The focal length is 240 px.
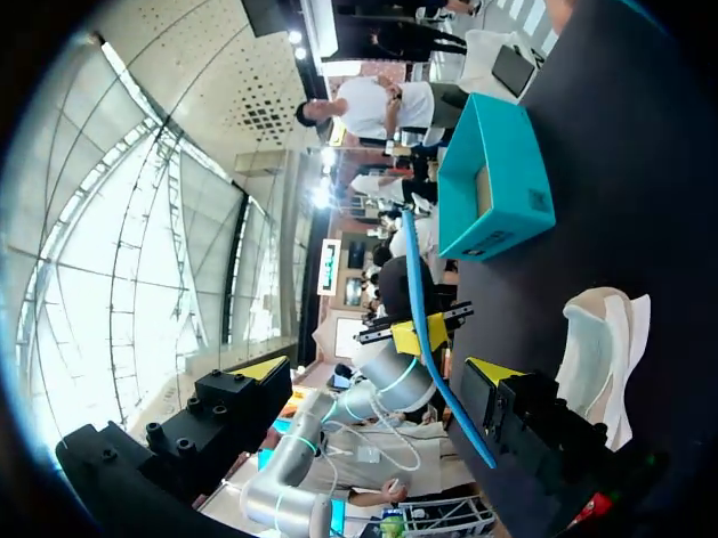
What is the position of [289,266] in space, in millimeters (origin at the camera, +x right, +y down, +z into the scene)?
(-2019, -88, 6772)

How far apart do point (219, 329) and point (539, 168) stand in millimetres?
6036

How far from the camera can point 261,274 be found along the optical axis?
6244mm

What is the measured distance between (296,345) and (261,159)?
5624mm

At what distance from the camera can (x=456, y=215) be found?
691 millimetres

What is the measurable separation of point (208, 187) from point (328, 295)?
4.754 metres

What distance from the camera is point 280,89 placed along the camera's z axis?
167.32 inches

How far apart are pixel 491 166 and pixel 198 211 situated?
554.0 centimetres

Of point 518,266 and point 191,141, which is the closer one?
point 518,266

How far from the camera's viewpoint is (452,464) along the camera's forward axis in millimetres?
698

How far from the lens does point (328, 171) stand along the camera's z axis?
6561mm

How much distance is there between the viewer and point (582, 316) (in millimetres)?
152

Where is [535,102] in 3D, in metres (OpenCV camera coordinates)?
(0.365, -0.364, 0.311)

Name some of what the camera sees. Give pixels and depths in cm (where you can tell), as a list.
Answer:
- insole (417, 293): 16.5 cm
- shoe (600, 342)

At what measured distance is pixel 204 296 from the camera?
4.554 metres

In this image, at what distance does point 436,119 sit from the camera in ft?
4.586

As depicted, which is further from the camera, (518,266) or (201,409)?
(518,266)

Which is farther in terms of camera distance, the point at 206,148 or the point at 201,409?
the point at 206,148
